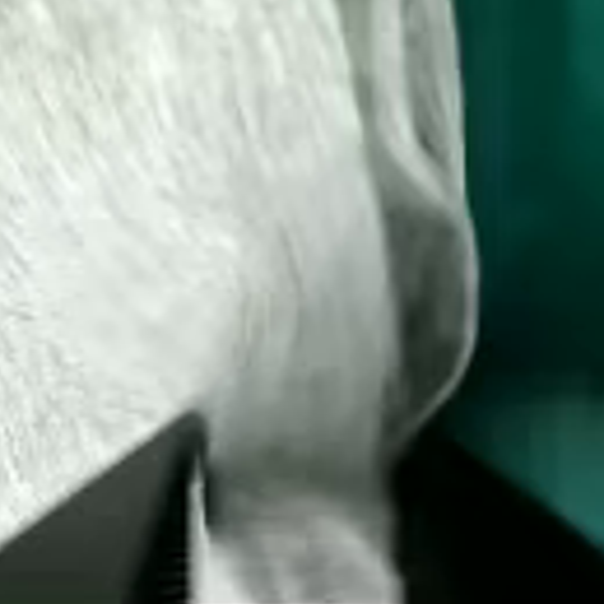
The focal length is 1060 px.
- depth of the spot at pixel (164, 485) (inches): 5.4
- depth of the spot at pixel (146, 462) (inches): 5.6
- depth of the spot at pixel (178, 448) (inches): 5.9
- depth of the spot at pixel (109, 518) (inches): 4.9
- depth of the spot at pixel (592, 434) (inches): 5.9
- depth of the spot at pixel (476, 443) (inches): 5.9
